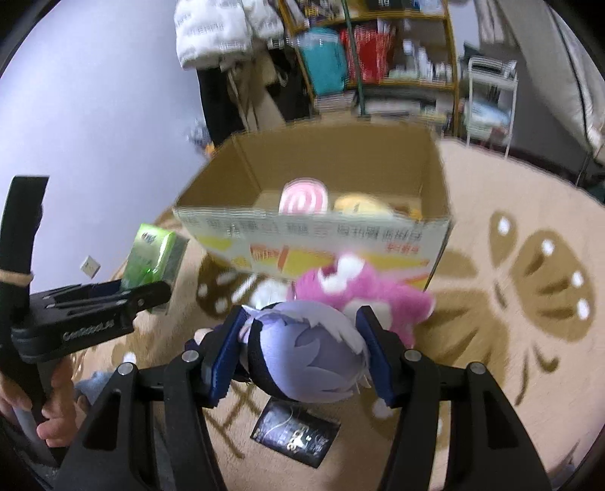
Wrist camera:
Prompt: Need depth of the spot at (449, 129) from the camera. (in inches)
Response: 31.4 in.

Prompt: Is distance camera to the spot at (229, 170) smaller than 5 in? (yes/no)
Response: No.

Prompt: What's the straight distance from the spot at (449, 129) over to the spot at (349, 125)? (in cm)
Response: 94.0 cm.

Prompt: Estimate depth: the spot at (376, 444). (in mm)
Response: 140 mm.

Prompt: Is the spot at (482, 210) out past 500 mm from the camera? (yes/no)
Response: No.

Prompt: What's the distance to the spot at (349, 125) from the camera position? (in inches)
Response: 8.9 in.

